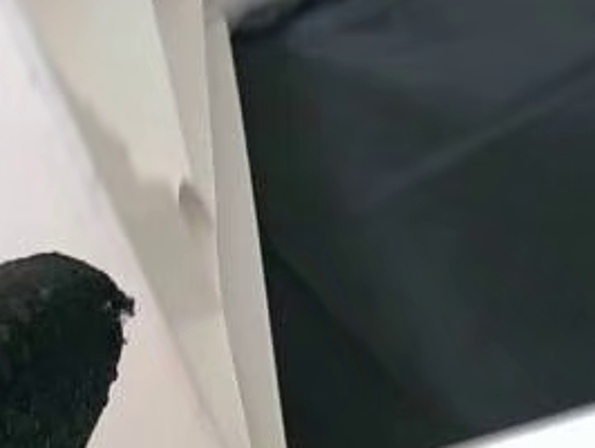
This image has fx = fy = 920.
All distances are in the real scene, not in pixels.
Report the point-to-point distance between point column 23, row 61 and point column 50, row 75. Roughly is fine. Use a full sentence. A straight line from point column 23, row 61 to point column 50, row 75 would be 4 millimeters long.
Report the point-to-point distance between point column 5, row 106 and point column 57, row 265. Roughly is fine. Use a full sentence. A straight line from point column 5, row 106 to point column 57, row 265 would be 42 millimeters long.
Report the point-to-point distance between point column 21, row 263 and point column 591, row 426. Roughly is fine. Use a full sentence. A straight line from point column 21, row 263 to point column 591, row 426 would be 145 millimeters long.
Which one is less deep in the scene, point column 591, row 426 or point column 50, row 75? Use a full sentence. Of point column 591, row 426 and point column 50, row 75, the one in front from the camera's view is point column 50, row 75.
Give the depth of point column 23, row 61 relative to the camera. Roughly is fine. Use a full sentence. Point column 23, row 61 has a depth from the camera of 125 millimeters.
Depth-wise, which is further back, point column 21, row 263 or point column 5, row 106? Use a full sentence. In this photo, of point column 21, row 263 and point column 5, row 106, the more distant one is point column 5, row 106.
